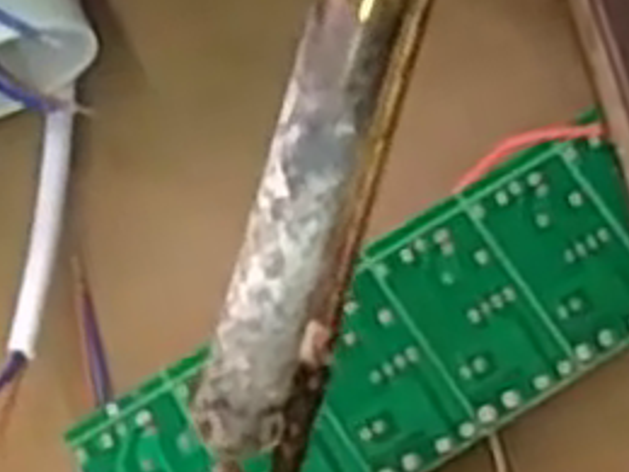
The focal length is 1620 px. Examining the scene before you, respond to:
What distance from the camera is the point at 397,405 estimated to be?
281 millimetres

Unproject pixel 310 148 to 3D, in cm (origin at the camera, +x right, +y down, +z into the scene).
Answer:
(-0.1, -1.2, 22.8)

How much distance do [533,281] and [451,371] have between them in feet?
0.073

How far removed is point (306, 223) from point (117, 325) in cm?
7.7

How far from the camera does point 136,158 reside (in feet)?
0.994

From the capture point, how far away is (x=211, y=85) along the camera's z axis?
0.308 m

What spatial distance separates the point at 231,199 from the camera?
30.7 cm

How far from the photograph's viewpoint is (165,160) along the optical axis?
30.5 cm

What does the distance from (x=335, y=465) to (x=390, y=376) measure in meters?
0.018

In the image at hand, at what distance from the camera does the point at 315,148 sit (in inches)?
8.95

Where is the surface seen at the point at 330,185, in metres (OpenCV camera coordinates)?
(0.002, -0.007, 0.229)

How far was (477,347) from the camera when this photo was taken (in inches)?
11.18

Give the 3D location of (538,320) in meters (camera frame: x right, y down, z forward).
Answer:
(0.039, 0.015, 0.286)

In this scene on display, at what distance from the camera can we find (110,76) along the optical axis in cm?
30.4

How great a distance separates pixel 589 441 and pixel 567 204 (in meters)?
0.042

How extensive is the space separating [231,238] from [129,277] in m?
0.021

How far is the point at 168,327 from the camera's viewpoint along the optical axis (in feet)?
0.983
